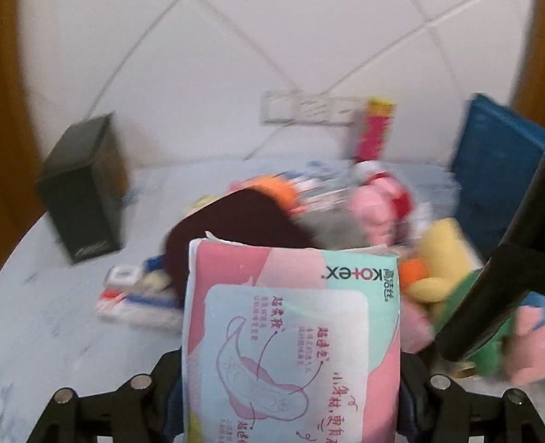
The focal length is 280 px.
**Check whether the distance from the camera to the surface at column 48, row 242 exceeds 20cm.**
Yes

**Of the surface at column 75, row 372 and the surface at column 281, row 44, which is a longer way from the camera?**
The surface at column 281, row 44

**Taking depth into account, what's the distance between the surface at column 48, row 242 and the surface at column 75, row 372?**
About 31.9cm

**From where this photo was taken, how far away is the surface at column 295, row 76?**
About 62.2cm

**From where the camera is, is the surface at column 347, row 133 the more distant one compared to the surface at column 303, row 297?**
Yes

